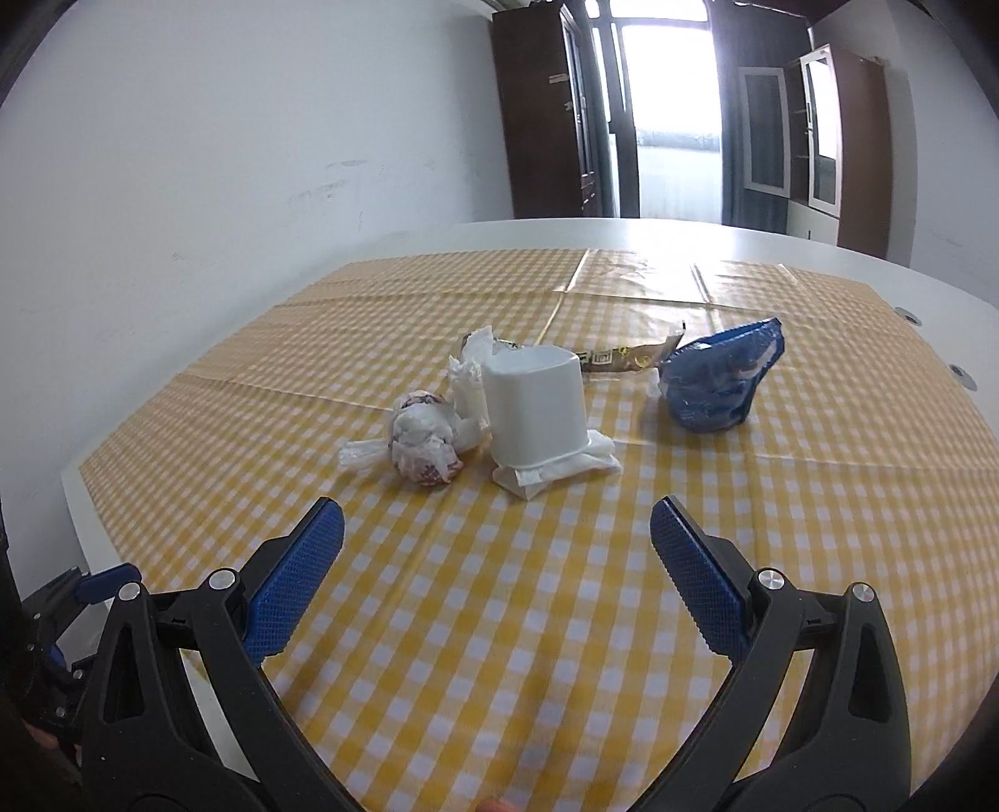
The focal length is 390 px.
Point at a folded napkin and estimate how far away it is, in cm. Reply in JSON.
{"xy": [561, 471], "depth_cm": 22.9}
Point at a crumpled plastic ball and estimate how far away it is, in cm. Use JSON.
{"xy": [424, 446], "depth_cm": 23.5}
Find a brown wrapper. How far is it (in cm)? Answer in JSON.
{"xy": [630, 359], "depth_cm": 33.7}
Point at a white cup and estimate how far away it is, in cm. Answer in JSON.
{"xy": [536, 405], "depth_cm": 22.2}
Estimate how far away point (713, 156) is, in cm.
242.4
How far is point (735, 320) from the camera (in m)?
0.391
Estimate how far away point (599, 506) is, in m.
0.219
